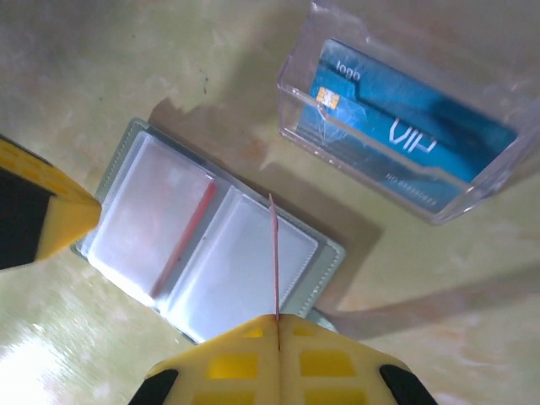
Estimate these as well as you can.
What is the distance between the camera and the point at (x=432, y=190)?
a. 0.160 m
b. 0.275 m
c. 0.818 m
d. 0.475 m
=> a
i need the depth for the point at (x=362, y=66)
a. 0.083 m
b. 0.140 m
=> b
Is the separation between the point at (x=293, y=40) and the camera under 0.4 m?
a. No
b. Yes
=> b
